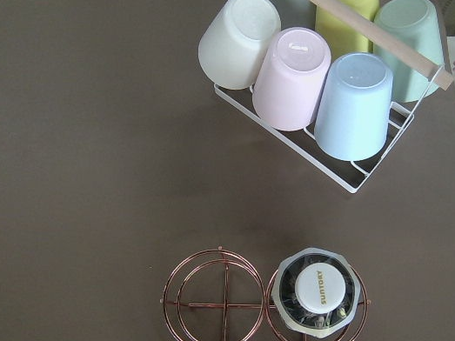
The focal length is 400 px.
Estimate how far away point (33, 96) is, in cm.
52.7
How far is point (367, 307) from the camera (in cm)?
45.6
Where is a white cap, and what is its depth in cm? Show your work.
Pixel: (320, 284)
Edges: (320, 263), (320, 313)
Size in the image = 313 - 263 = 50 px
True size ≈ 4.2 cm
Depth = focal length * true size / size in the image = 400 * 4.2 / 50 = 33.6 cm
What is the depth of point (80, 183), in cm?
49.4
